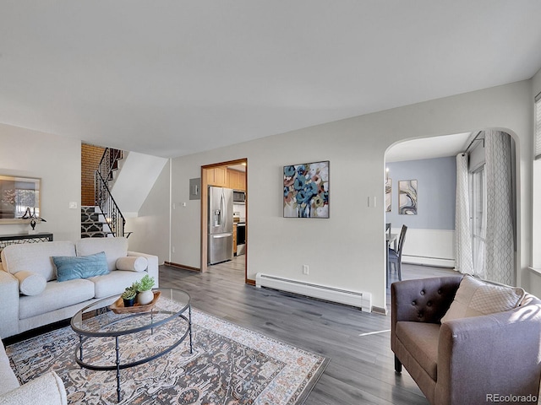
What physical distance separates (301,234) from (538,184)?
2.54m

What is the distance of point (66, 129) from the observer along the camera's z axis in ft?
12.1

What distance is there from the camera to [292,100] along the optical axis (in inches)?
108

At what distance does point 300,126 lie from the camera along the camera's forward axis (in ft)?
11.8

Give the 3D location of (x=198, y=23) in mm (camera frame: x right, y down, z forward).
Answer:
(-482, -1197, 1602)

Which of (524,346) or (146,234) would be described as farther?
(146,234)

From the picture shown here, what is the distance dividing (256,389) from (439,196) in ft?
18.8

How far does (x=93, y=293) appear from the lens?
269cm

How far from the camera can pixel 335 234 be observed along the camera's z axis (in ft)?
10.9

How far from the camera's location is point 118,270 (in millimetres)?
3264

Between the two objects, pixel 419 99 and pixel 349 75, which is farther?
pixel 419 99

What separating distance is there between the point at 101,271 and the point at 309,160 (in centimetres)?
312

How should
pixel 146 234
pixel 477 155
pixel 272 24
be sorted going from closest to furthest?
1. pixel 272 24
2. pixel 477 155
3. pixel 146 234

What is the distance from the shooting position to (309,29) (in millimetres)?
1655

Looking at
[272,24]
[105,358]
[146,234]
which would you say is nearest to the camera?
[272,24]

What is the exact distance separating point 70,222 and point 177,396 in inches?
153

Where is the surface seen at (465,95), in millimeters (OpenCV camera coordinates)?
(2062, -1132, 2543)

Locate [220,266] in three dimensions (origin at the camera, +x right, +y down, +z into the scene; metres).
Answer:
(-1.13, 1.44, 5.42)

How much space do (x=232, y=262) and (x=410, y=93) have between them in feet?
15.6

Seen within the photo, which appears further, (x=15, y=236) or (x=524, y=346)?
(x=15, y=236)

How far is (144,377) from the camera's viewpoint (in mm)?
1847

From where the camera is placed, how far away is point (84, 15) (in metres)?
1.53

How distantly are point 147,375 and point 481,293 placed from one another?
2.46 metres
